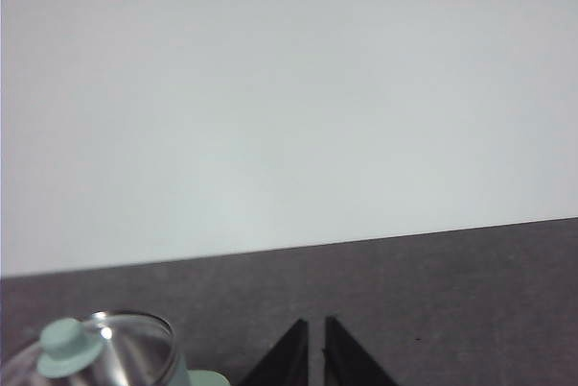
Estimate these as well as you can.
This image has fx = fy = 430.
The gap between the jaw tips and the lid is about 31.9 cm.
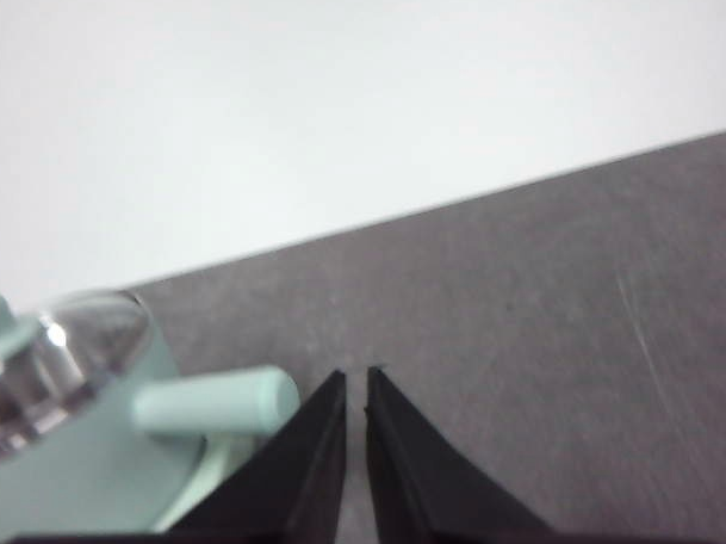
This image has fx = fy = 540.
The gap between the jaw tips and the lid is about 25.4 cm.
